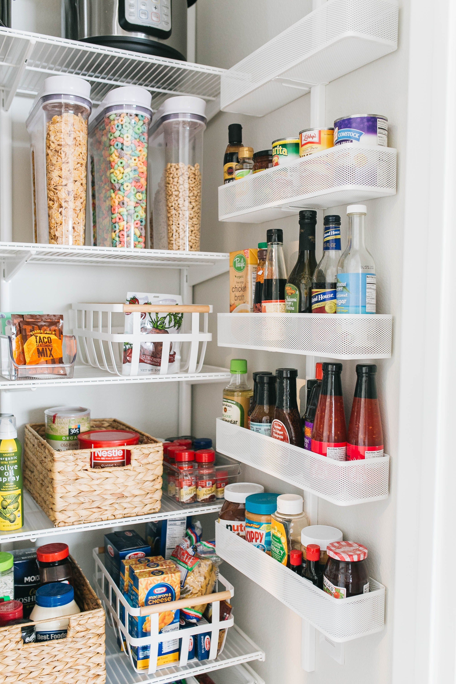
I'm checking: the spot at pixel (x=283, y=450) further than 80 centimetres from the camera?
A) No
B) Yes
B
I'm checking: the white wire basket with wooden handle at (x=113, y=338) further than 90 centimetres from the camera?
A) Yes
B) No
A
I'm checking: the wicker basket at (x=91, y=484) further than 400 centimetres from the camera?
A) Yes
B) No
B
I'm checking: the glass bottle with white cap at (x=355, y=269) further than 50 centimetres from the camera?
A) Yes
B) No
A
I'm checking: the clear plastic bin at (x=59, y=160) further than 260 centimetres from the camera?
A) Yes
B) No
B
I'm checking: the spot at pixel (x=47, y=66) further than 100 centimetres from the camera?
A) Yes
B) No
A
